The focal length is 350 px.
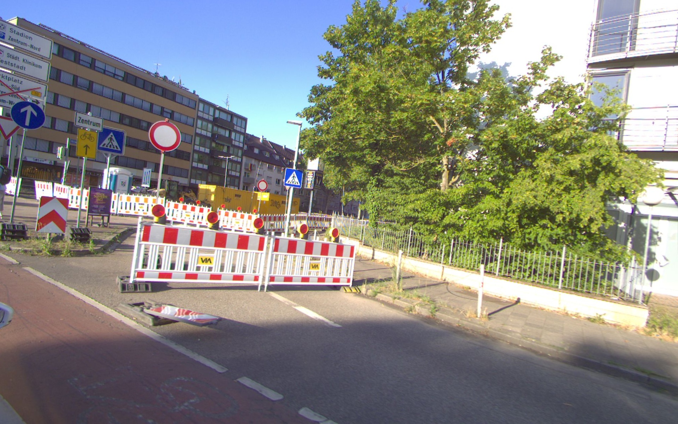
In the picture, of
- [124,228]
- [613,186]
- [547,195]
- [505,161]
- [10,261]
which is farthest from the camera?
[124,228]

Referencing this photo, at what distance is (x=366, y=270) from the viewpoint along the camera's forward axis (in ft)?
33.8

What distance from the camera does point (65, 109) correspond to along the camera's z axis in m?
43.1

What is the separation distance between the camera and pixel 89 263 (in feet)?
22.7

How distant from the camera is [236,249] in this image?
6.23 metres

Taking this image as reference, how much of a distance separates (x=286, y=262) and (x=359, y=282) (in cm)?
344

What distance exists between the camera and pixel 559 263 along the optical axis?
854cm

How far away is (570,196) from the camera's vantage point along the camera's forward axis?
811 cm

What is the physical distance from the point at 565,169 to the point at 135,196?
71.5ft

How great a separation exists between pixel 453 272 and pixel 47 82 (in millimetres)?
14851

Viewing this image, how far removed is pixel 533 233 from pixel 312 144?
994 centimetres

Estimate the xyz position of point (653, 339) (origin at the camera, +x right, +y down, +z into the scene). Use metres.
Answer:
(5.65, 2.05, 6.29)

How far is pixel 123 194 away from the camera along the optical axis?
20.2 metres

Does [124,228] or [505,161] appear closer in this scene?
[505,161]

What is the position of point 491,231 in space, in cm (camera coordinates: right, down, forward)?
(401, 26, 927)

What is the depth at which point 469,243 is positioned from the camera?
1068cm

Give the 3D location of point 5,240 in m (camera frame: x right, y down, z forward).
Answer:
(-7.09, 0.39, 7.38)

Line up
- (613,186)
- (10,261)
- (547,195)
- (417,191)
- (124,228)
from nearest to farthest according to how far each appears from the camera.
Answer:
(10,261)
(613,186)
(547,195)
(417,191)
(124,228)

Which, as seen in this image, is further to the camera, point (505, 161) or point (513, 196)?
point (505, 161)

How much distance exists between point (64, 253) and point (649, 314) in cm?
1285

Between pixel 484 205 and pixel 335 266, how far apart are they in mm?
4483

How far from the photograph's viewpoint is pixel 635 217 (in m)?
9.20
